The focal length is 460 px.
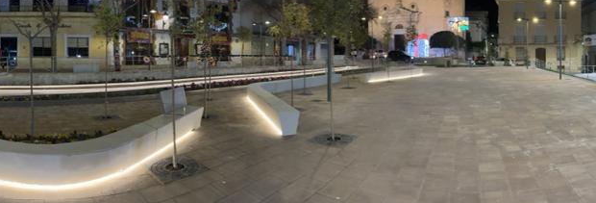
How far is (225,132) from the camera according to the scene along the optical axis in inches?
364

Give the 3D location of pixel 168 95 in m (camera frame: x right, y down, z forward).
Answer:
(-2.54, -0.13, 9.82)

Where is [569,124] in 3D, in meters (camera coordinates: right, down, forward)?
(5.87, 0.51, 9.30)

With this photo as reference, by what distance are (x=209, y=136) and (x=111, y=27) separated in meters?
19.9

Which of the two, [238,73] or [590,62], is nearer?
[238,73]

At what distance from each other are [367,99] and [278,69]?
57.6 ft

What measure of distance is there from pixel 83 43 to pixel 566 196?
133 ft

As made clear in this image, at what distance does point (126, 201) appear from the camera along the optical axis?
5.78 m

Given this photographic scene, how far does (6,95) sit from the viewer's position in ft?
51.7

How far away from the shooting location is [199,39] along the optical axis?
872 inches

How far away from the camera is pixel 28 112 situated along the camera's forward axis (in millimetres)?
12283

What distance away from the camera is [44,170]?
6.26 meters

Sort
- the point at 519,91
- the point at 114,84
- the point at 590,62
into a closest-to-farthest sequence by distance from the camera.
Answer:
the point at 519,91 < the point at 114,84 < the point at 590,62

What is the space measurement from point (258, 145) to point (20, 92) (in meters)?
12.8

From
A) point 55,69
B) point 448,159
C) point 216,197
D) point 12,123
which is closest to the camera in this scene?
point 216,197

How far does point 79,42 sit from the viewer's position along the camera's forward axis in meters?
39.9

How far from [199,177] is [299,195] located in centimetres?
149

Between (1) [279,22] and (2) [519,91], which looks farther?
(1) [279,22]

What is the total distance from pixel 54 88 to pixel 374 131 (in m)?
14.5

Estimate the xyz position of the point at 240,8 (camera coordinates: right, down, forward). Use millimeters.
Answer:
(-5479, -9334, 47232)

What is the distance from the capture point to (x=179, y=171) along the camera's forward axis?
668 centimetres

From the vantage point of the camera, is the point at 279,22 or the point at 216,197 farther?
the point at 279,22

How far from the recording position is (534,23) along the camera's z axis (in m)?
57.4
